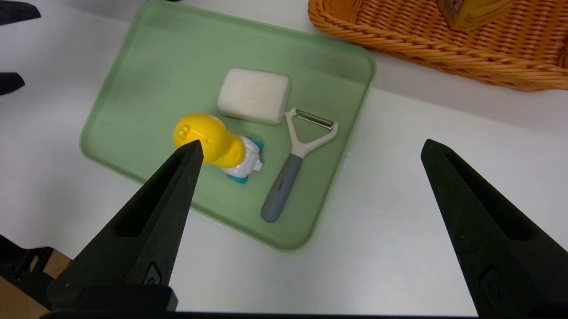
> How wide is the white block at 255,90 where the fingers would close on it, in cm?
6.2 centimeters
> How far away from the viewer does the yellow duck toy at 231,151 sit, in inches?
12.5 inches
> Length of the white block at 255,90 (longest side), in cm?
8.8 centimeters
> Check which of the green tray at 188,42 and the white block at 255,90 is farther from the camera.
the green tray
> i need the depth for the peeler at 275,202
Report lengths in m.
0.334 meters
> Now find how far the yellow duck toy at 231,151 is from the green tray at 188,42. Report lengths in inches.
8.6 inches
